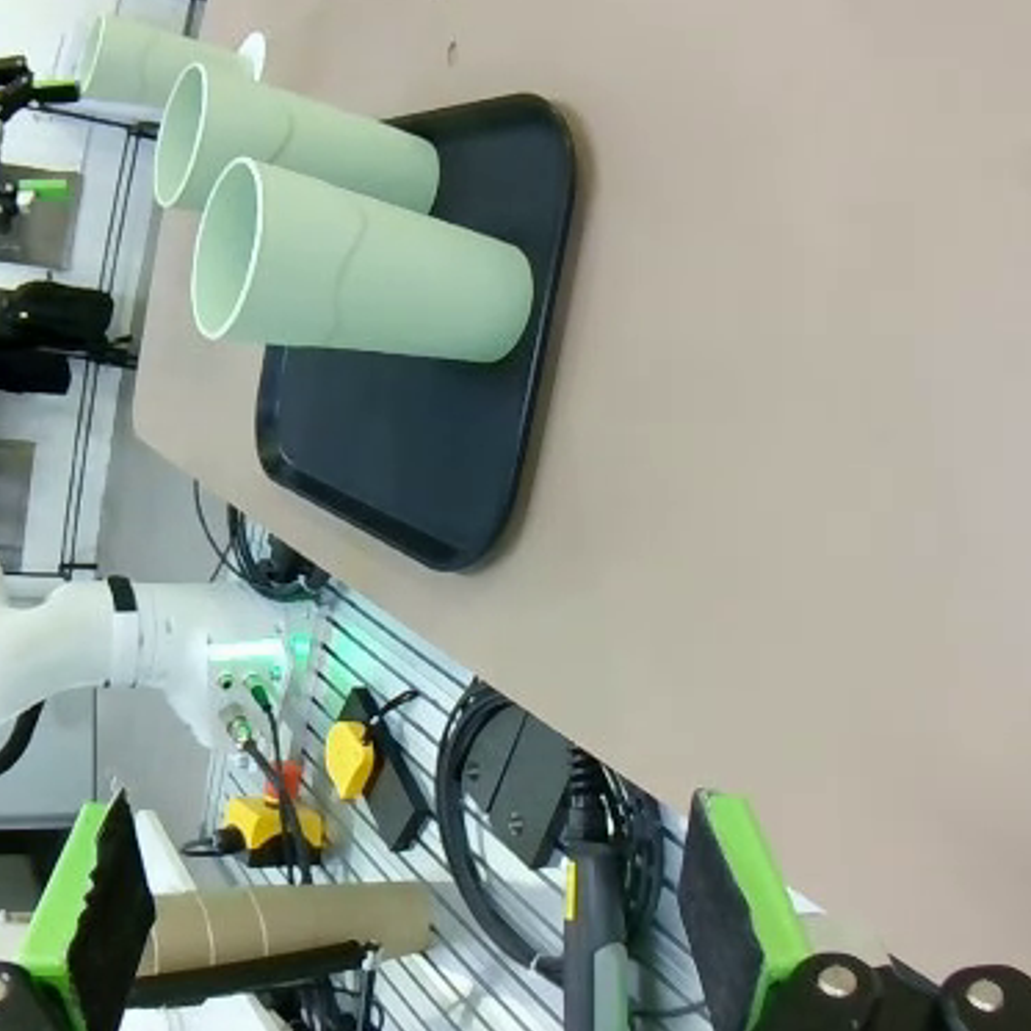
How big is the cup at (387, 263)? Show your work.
Real span ≈ 17.3 cm
Endpoints: (197, 245), (533, 277)
Apparent span = sqrt((533 - 197)^2 + (277 - 245)^2) = 338 px
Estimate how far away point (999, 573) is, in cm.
28.8
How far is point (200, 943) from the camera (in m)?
0.707
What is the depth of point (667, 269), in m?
0.427
